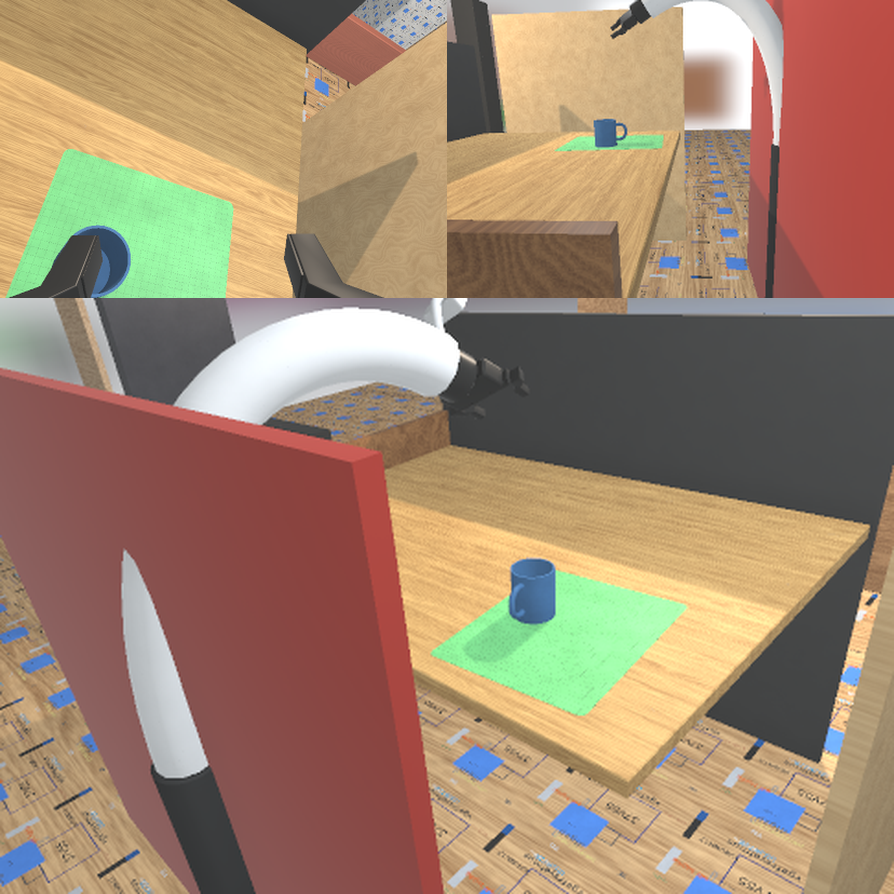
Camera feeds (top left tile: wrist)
**Question:** How far are you from the mug at column 108, row 272? Measure from the fingertips.
**Answer:** Something like 355 mm.

